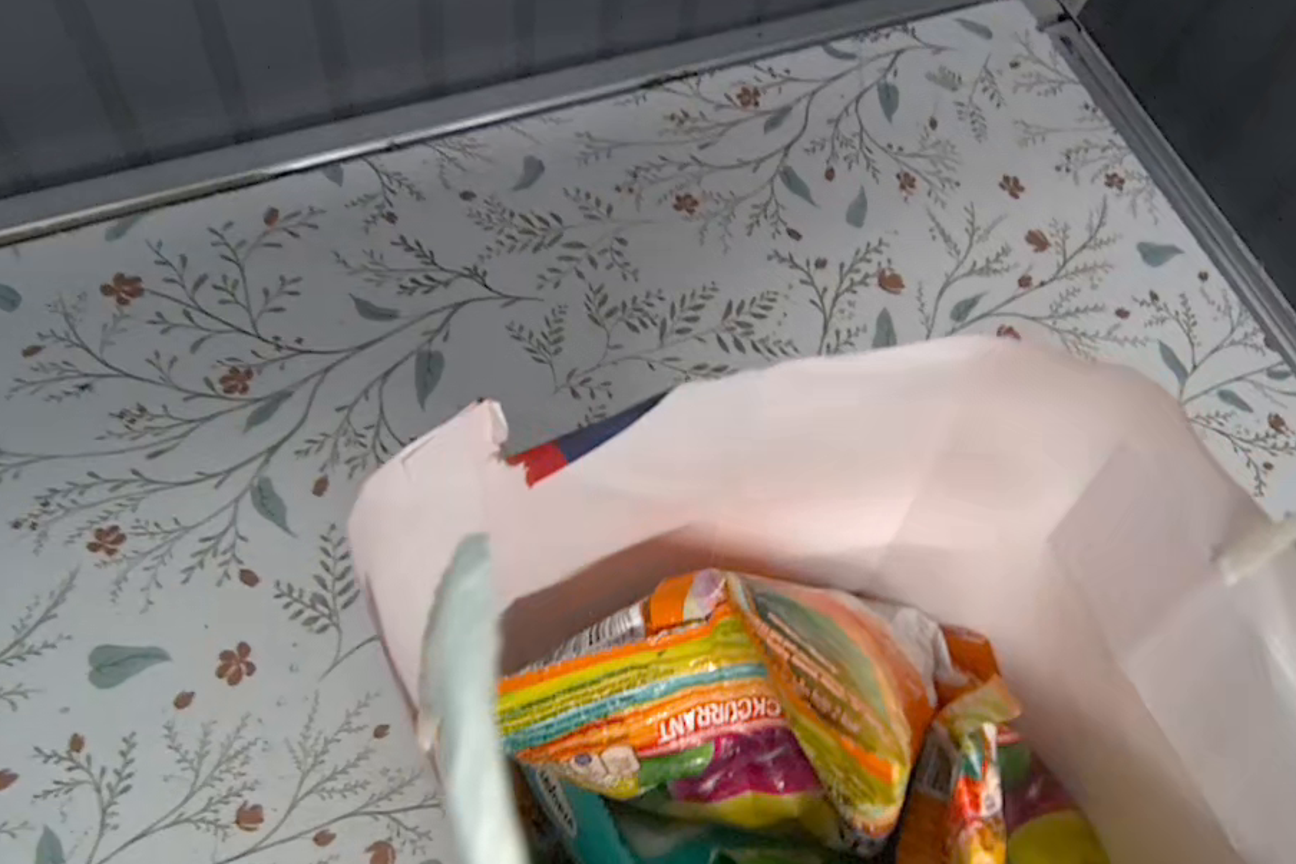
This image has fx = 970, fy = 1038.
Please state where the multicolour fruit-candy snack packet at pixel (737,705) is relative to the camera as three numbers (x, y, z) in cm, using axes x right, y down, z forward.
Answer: (1.4, 5.8, 22.6)
